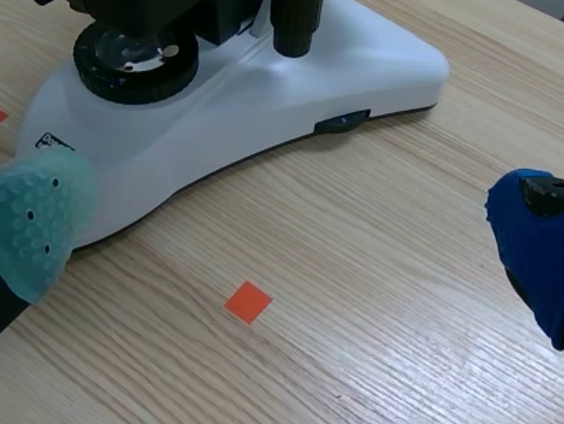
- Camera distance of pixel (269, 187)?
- around 0.361 meters
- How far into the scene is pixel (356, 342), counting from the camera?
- around 0.310 meters
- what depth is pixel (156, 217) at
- around 0.344 meters
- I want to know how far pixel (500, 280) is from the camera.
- around 0.337 meters
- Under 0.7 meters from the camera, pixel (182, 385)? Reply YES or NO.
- YES
